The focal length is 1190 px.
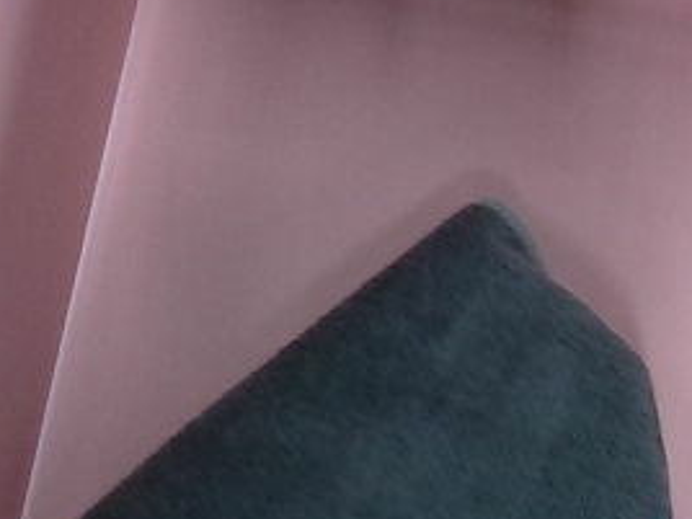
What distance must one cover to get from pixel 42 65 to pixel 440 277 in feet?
0.371

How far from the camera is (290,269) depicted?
340mm

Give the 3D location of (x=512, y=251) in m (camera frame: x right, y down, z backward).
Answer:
(0.046, -0.002, -0.327)

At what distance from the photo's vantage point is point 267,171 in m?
0.341

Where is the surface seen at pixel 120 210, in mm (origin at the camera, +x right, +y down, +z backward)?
(-63, -14, -340)

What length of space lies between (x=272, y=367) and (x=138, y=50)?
99 mm

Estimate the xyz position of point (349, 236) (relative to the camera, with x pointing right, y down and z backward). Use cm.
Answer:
(0.1, -0.7, -34.0)

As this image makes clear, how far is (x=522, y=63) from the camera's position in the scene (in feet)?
1.122

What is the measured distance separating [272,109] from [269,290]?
5.1 centimetres

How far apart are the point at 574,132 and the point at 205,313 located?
0.385 feet

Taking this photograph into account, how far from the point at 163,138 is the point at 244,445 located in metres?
0.092

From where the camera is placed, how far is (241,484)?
304mm

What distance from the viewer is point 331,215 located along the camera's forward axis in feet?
1.116

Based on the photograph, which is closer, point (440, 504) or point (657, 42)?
point (440, 504)

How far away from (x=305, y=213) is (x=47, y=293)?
73mm

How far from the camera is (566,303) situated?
12.66 inches

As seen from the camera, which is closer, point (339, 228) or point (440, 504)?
point (440, 504)

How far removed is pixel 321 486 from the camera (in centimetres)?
30.3

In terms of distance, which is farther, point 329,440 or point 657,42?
point 657,42

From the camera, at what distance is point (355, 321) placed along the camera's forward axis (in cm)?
31.8

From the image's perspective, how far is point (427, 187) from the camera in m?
0.341
